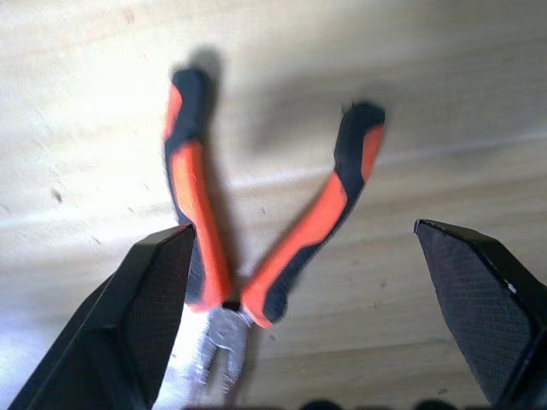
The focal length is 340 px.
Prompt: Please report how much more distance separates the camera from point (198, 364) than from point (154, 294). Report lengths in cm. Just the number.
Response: 8

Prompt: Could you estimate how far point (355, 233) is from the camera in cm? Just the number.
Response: 14

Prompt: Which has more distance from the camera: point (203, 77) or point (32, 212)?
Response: point (32, 212)

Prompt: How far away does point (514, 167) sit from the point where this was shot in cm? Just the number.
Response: 13

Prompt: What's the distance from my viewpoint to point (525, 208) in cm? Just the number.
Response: 14

